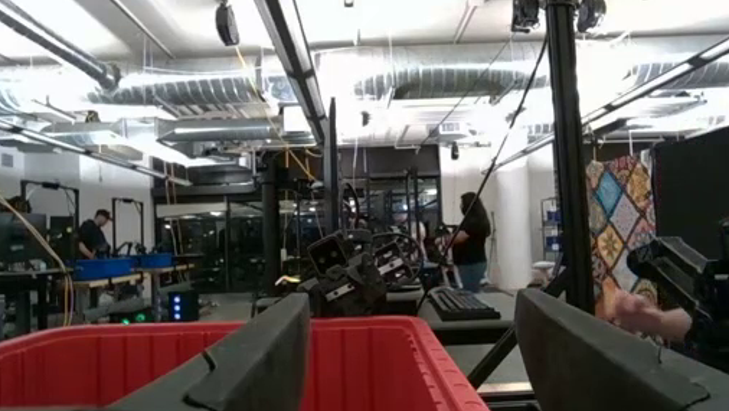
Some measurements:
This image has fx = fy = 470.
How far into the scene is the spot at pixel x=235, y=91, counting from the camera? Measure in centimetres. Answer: 443.0 cm
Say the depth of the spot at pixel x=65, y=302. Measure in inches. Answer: 153.1 in
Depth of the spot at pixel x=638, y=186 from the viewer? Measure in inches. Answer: 137.3 in
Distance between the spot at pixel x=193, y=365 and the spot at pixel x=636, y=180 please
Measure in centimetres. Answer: 403.7 cm
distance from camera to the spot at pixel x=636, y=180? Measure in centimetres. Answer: 351.9 cm
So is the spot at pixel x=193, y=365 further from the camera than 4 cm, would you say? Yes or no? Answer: yes
